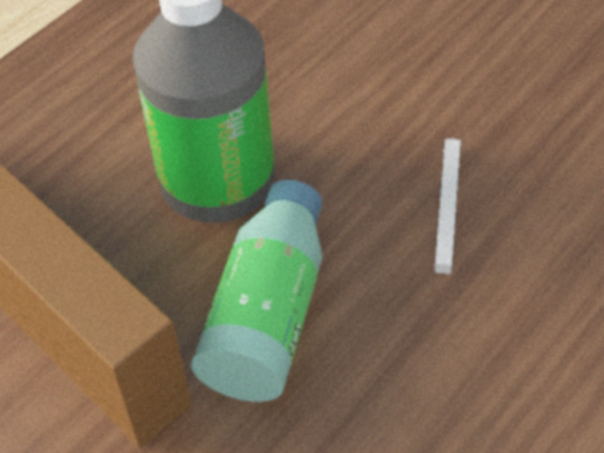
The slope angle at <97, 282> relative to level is 0°.
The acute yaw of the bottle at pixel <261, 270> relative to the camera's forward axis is 17°.
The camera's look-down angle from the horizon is 53°.
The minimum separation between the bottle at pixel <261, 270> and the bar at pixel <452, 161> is 0.06 m.
